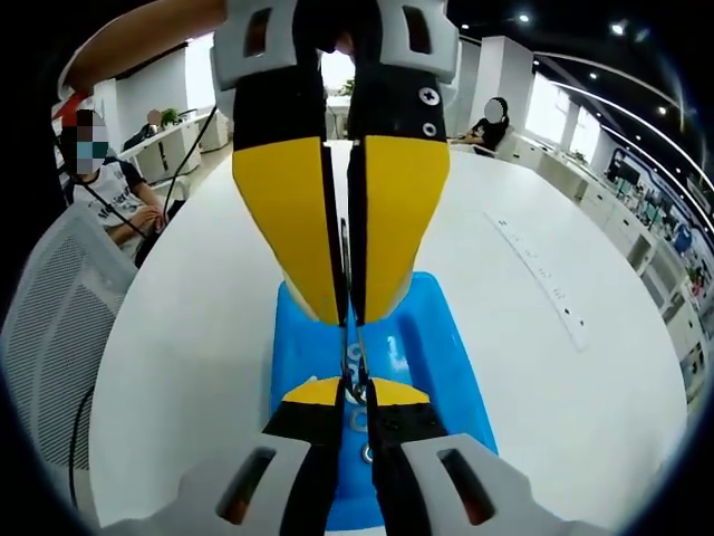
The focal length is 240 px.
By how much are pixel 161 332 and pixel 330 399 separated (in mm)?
218

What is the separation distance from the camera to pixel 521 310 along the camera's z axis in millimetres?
228

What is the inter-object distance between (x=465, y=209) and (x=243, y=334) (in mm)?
395

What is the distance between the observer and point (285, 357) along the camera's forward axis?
13.9 cm

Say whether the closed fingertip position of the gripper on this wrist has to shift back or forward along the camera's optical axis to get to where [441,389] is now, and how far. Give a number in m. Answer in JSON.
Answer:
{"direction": "forward", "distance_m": 0.026}

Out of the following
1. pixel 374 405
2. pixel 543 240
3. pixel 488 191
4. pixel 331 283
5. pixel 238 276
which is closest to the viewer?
pixel 331 283

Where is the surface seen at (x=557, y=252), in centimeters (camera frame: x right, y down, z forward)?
(36.6, -3.7, 32.2)

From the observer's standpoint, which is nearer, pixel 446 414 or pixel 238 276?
pixel 446 414

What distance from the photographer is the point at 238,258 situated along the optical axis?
261 mm

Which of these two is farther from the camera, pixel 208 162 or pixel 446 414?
pixel 208 162

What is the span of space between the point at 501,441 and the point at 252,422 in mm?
198

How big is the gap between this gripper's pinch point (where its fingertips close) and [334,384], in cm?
3.6

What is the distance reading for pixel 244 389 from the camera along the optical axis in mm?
156

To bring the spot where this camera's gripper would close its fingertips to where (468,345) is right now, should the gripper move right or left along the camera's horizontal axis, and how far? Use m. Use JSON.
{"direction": "right", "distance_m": 0.098}

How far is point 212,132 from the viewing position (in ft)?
9.447

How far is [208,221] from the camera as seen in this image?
1.044 ft

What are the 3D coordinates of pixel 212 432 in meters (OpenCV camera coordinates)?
(-0.113, 0.123, 0.124)

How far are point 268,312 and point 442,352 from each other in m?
0.158

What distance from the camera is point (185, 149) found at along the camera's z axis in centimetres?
224.2

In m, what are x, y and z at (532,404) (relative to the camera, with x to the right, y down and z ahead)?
(0.161, 0.122, 0.149)

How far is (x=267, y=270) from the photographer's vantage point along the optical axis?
0.250 meters

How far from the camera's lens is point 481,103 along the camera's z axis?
286.3cm

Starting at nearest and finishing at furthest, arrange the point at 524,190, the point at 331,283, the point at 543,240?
the point at 331,283 < the point at 543,240 < the point at 524,190

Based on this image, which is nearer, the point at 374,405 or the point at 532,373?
the point at 374,405

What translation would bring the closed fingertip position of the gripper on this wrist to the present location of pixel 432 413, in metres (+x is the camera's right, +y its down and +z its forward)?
(0.023, -0.010, -0.053)

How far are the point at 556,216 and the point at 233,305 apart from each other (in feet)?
2.306

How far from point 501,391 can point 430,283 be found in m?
0.122
